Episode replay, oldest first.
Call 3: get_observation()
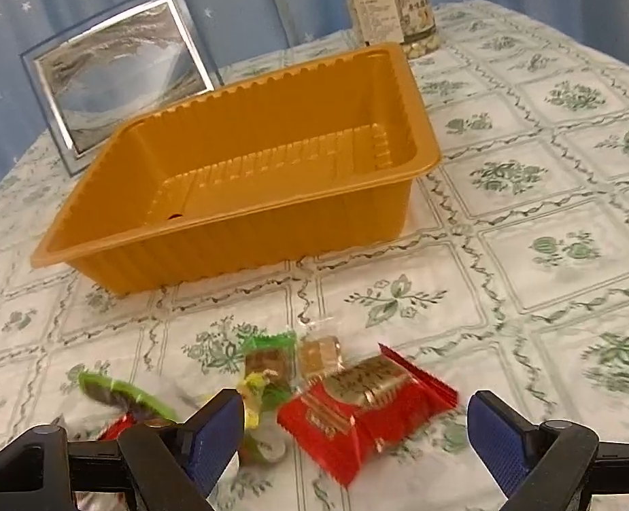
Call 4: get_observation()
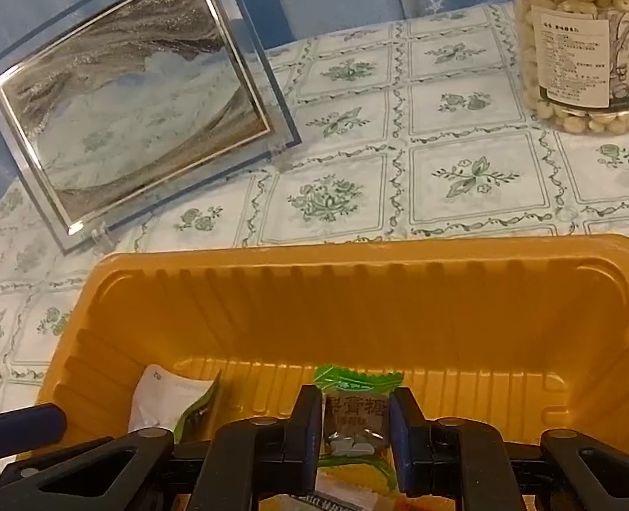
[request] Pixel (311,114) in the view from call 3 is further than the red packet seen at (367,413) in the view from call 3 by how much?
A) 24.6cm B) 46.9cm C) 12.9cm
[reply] A) 24.6cm
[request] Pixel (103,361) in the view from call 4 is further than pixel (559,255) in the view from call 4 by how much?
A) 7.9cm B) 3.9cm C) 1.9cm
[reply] A) 7.9cm
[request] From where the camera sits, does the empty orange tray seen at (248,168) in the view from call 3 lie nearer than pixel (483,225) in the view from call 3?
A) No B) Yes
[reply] A) No
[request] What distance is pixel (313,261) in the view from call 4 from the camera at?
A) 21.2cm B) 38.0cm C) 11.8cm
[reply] A) 21.2cm
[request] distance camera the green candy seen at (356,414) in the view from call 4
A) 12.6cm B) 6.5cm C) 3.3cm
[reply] A) 12.6cm
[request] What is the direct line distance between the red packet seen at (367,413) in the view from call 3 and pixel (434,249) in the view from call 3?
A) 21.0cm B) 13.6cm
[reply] B) 13.6cm
